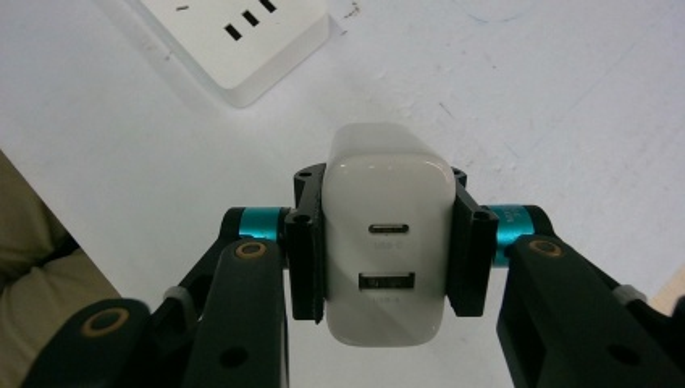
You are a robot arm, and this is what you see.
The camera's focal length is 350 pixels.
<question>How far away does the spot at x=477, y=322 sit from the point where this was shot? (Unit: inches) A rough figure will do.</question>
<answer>9 in.</answer>
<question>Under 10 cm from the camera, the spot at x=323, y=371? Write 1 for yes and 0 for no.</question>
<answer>0</answer>
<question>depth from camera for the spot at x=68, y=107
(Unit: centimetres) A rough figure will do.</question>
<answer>24 cm.</answer>
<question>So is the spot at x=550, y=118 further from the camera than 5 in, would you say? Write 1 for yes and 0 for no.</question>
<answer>1</answer>
